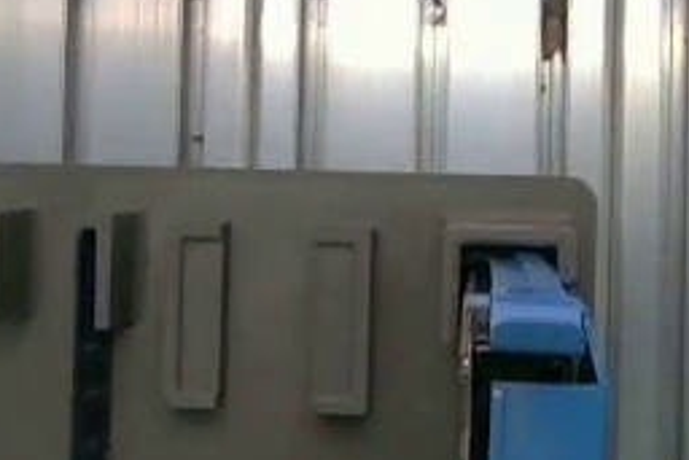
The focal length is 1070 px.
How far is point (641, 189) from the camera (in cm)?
35.0
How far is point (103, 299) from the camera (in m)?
0.33
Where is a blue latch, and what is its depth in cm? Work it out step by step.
Pixel: (545, 420)
Edges: (489, 396), (605, 392)
Apparent span = sqrt((605 - 489)^2 + (396 - 392)^2) = 116 px
Physical span: about 2.1 cm
Depth = focal length * physical span / apparent span = 1070 * 2.1 / 116 = 19.4 cm
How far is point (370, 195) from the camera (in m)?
0.34
